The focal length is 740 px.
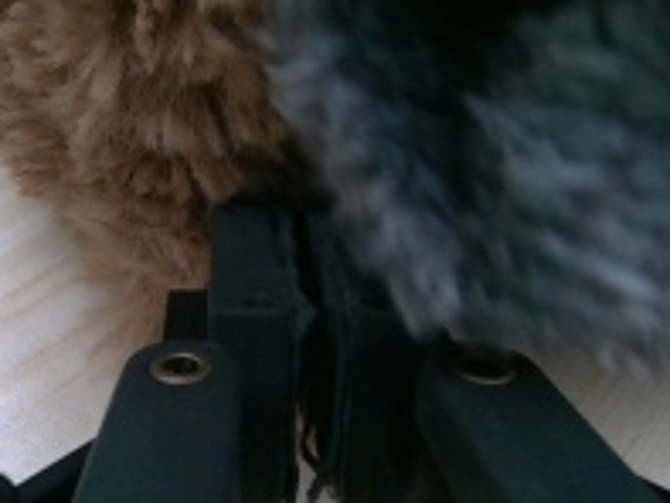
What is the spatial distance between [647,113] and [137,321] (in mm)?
94

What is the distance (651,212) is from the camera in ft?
0.227

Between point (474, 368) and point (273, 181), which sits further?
point (273, 181)

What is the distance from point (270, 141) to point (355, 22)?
0.085 ft

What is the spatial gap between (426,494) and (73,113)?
0.223ft

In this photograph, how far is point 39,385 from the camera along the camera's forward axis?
0.126m

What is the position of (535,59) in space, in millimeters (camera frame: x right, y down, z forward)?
(18, -18, 70)

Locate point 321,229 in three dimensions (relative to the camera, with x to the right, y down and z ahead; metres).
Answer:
(-0.002, -0.003, 0.096)

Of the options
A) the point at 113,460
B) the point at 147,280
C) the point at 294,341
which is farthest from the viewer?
the point at 147,280

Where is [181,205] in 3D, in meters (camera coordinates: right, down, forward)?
(-0.023, -0.007, 0.107)

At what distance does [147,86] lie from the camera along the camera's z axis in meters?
0.093

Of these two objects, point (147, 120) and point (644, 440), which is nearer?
point (147, 120)

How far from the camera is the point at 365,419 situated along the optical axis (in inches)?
3.20

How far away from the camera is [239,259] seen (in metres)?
0.087

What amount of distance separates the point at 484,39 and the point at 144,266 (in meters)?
0.071

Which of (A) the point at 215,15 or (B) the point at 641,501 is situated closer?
(B) the point at 641,501

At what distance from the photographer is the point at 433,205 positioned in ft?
0.245

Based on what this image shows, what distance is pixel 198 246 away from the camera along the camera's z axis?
11.0cm

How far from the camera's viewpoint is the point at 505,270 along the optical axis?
74 mm

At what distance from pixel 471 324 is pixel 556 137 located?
0.020m

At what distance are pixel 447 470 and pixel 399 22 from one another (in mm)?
43

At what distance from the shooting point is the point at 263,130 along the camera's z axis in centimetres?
9.4

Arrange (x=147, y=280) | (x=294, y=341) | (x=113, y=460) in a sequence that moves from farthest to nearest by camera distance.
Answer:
(x=147, y=280) > (x=294, y=341) > (x=113, y=460)
